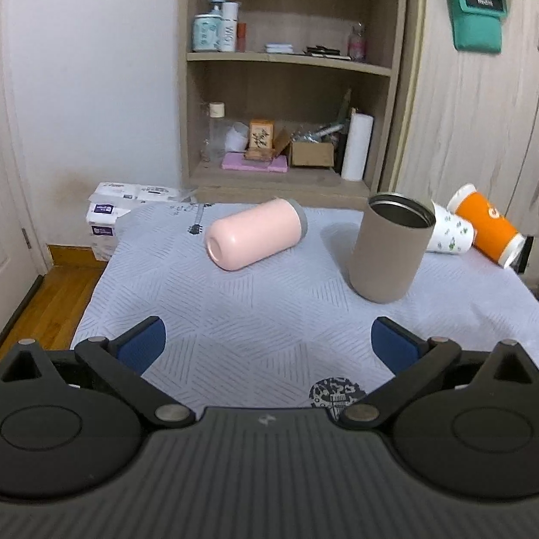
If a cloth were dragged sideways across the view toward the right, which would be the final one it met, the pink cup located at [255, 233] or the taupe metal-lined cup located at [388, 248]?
the taupe metal-lined cup
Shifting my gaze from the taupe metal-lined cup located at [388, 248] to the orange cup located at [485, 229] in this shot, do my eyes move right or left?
right
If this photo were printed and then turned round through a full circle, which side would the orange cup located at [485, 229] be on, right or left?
right
